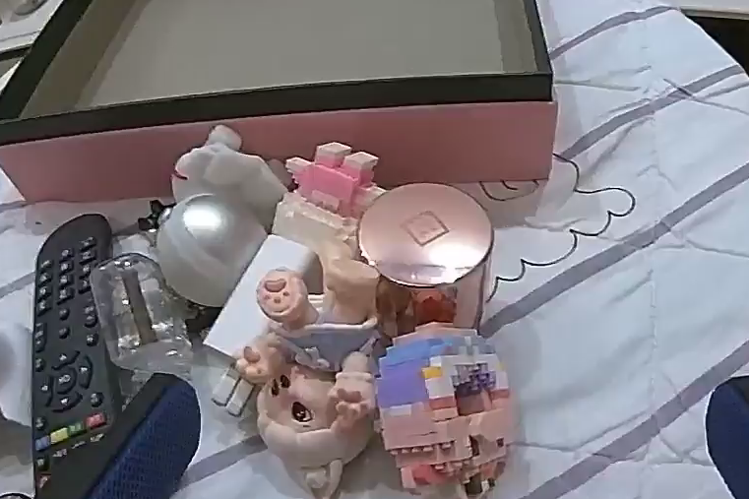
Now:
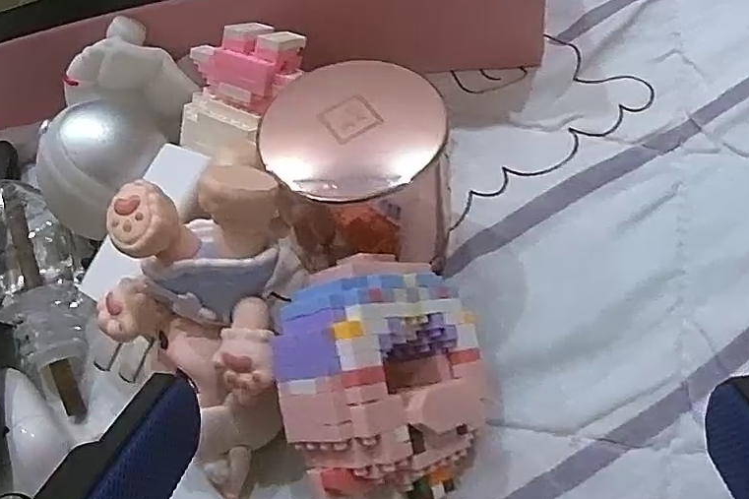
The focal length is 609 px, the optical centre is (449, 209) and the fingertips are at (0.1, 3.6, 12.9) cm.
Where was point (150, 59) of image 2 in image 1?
[251, 165]
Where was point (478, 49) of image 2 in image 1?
[504, 169]
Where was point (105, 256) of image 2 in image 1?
[227, 318]
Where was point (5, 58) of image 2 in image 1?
[101, 145]
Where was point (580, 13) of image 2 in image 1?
[579, 134]
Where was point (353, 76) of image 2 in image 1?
[424, 195]
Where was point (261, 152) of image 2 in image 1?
[361, 249]
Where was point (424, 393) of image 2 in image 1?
[479, 416]
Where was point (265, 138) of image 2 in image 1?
[363, 239]
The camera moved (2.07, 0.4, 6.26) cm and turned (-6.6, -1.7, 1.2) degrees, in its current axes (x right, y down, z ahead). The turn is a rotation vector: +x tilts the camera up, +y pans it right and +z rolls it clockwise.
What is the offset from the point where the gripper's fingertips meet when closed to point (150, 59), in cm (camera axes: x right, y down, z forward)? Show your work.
Match in image 1: (251, 165)
Lens distortion: too large to triangulate
Estimated depth: about 17.0 cm
Right of the camera: about -9.4 cm
Down from the camera: about -4.7 cm
Offset = (right, down, depth) - fingertips = (-9.4, -4.7, 17.0) - (0.1, 3.6, 12.9) = (-9.5, -8.3, 4.1) cm
Between the fingers? no
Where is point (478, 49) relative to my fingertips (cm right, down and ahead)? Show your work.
Match in image 1: (504, 169)
Lens distortion: too large to triangulate
Estimated depth: about 20.1 cm
Right of the camera = (x - centre x) * depth / focal length = (478 - 449) * 20.1 / 609 = 1.0 cm
Down from the camera = (y - centre y) * depth / focal length = (49 - 209) * 20.1 / 609 = -5.3 cm
Offset = (right, down, depth) - fingertips = (1.0, -5.3, 20.1) - (0.1, 3.6, 12.9) = (0.9, -8.9, 7.2) cm
Between the fingers? no
